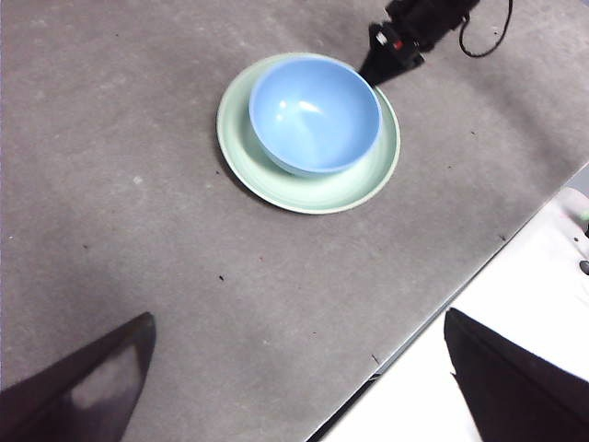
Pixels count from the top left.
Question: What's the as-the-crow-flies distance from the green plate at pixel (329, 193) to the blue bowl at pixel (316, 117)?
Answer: 10.9 cm.

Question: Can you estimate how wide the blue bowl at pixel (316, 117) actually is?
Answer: 13.8 cm.

